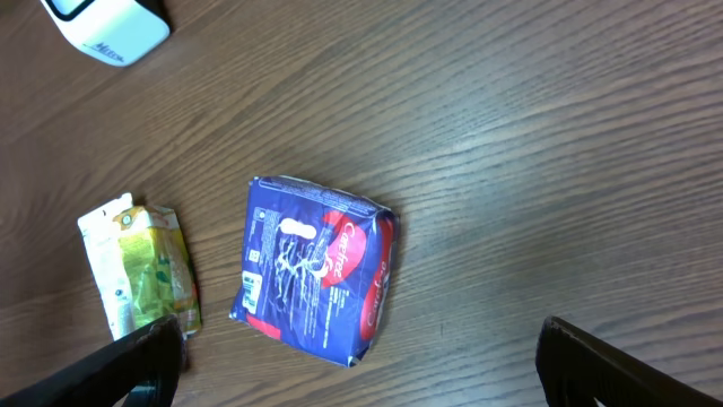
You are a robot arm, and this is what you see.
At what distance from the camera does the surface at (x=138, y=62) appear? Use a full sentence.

Along the camera's viewing axis, the surface at (x=138, y=62) is 414 mm out.

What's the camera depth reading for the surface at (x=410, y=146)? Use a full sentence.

Along the camera's viewing axis, the surface at (x=410, y=146) is 312 mm out.

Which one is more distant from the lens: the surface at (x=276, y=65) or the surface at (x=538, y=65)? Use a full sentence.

Looking at the surface at (x=276, y=65) and the surface at (x=538, y=65), the one further back is the surface at (x=276, y=65).

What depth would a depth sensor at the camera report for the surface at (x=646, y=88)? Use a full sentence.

The camera is separated from the surface at (x=646, y=88) by 254 mm.

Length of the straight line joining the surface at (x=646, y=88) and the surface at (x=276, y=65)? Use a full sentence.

Between the surface at (x=646, y=88) and the surface at (x=276, y=65), the distance is 303 mm.

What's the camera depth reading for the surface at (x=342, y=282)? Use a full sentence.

The distance between the lens and the surface at (x=342, y=282) is 270 mm.

